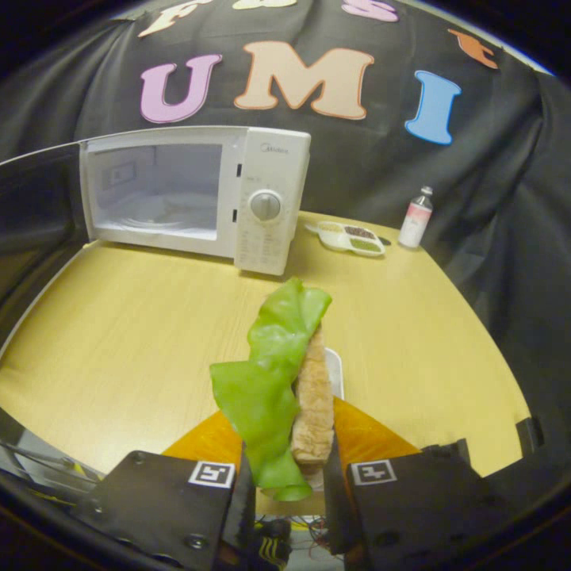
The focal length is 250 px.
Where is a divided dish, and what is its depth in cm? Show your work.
Position in the image: (350, 238)
Edge pixels: (308, 231), (385, 245)
Size in pixels = √((385 − 308)² + (245 − 231)²) = 78 px
Real size ≈ 19.2 cm
Depth = focal length × real size / size in pixels = 250 × 19.2 / 78 = 61.5 cm
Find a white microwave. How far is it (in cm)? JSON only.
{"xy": [266, 198], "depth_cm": 31.6}
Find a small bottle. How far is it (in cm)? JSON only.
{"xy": [416, 218], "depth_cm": 56.3}
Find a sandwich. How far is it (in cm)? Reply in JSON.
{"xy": [316, 396], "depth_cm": 10.5}
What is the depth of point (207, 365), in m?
0.255
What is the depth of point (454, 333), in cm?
35.9
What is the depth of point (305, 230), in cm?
60.4
